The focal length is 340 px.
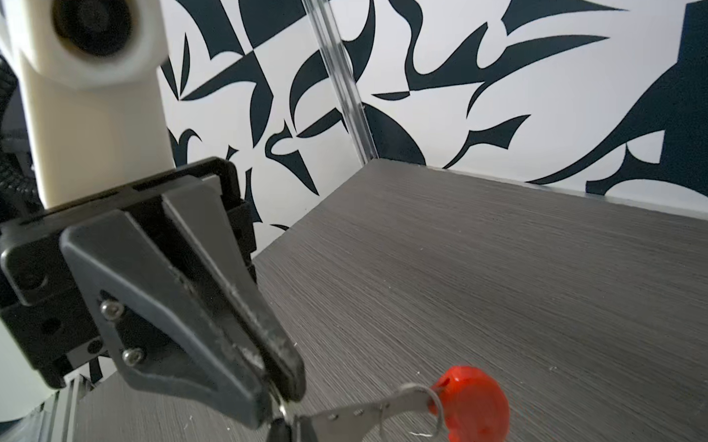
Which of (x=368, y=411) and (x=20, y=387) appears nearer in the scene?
(x=368, y=411)

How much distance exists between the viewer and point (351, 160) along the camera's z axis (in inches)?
31.70

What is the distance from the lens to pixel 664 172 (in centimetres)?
43.2

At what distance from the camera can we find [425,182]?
0.612m

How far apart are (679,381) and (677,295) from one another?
0.081 m

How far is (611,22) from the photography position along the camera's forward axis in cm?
39.6

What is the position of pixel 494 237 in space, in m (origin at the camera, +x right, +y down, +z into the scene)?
(0.172, 0.021, 0.462)

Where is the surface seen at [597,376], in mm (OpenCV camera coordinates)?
(194, 120, 306)

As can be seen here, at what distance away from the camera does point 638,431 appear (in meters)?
0.271

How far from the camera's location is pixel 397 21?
1.868 feet

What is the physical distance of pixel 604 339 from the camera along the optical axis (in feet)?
1.074

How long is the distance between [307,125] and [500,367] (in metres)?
0.550

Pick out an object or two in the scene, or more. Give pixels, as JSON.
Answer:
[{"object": "keyring", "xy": [440, 412]}]

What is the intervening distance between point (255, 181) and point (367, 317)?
0.382 meters

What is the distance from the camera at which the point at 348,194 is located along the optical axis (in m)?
0.677

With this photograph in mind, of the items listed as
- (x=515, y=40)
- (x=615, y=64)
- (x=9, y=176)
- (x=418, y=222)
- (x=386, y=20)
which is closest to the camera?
(x=9, y=176)

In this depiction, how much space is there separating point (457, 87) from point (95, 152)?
535mm

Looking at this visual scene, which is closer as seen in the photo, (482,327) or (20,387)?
(482,327)
